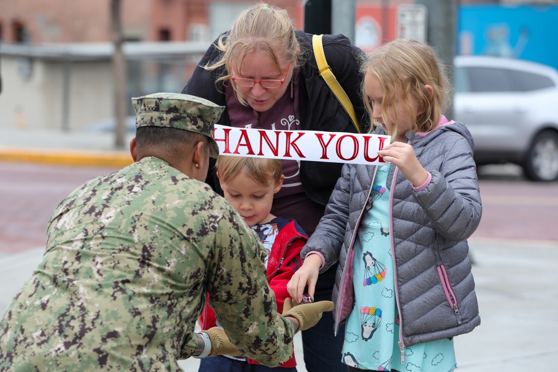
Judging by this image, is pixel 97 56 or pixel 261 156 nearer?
pixel 261 156

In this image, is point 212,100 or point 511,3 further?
point 511,3

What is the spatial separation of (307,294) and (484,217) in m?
14.0

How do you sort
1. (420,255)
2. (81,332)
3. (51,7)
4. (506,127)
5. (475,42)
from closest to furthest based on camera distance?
(81,332) < (420,255) < (506,127) < (475,42) < (51,7)

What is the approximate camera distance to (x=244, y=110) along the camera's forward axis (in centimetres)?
548

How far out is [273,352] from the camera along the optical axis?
4.02 meters

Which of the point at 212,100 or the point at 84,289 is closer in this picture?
the point at 84,289

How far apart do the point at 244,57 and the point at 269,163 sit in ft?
1.53

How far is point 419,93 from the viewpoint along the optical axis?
185 inches

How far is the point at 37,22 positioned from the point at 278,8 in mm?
53573

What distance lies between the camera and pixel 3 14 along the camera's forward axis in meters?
57.9

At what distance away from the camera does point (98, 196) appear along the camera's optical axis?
143 inches

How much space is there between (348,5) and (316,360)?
6.26 meters

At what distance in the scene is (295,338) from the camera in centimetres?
984

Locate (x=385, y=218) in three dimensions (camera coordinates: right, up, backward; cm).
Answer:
(34, -10, -489)

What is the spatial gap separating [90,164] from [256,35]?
2346 centimetres

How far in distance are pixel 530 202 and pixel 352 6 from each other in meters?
10.1

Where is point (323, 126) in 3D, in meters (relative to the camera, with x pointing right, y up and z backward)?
(0.16, 0.21, -5.45)

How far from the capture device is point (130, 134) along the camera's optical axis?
36.1 metres

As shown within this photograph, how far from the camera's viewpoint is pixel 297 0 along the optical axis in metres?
54.5

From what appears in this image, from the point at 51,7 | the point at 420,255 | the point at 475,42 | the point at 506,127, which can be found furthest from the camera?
the point at 51,7

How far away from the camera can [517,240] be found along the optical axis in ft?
53.1

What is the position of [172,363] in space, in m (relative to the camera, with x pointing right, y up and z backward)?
(-0.25, -0.41, -3.57)
